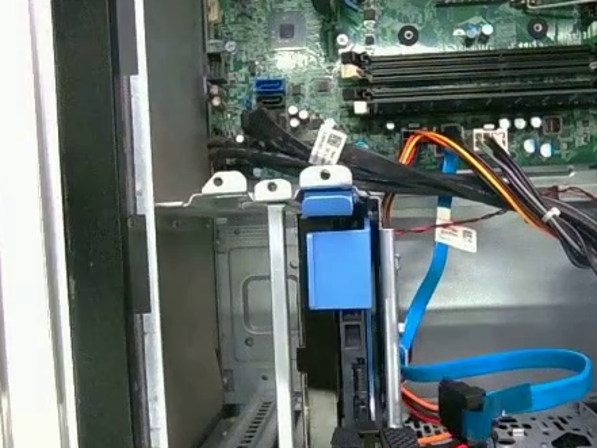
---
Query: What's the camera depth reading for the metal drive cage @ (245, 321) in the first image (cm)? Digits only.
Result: 34.0
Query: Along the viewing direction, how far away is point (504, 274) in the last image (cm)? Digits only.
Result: 32.6
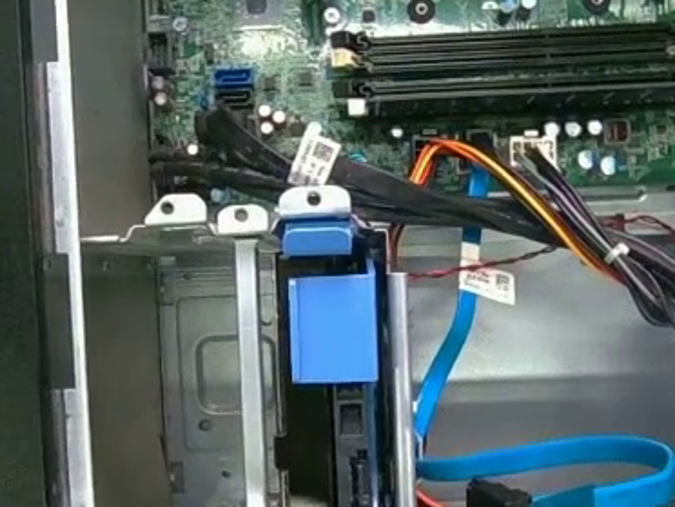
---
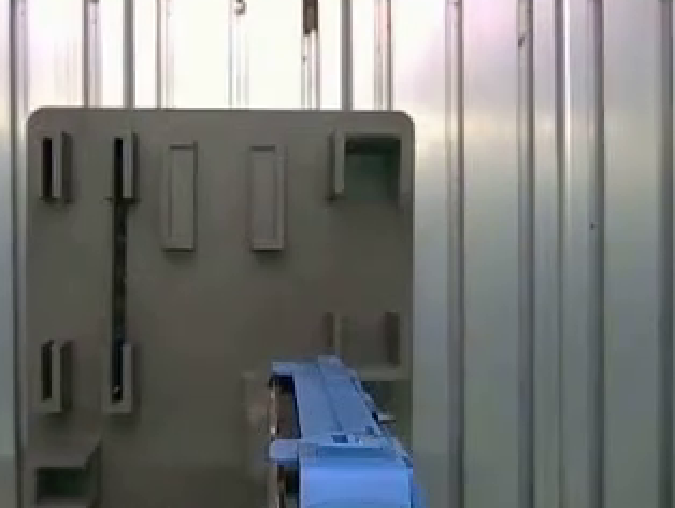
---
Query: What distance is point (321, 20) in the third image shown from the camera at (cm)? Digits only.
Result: 47.0
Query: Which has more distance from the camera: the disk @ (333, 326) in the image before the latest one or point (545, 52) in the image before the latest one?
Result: point (545, 52) in the image before the latest one
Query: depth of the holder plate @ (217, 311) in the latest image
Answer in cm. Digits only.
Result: 45.7
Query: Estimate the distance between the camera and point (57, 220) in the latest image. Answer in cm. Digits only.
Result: 44.9
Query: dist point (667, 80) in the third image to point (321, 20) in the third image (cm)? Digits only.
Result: 19.8
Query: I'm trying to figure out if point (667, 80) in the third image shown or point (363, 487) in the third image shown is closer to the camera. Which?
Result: point (363, 487) in the third image shown
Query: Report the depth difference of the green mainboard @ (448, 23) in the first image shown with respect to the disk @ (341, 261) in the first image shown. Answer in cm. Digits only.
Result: 13.4
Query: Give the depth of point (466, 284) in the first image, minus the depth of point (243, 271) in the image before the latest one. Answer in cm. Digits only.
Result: 14.9
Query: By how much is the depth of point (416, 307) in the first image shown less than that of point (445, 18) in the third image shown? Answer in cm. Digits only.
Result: 21.2
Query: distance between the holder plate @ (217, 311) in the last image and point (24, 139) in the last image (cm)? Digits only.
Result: 14.1
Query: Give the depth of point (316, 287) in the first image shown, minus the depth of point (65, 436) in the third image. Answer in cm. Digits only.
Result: -27.2
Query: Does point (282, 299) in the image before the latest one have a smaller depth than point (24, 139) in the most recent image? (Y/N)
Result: Y
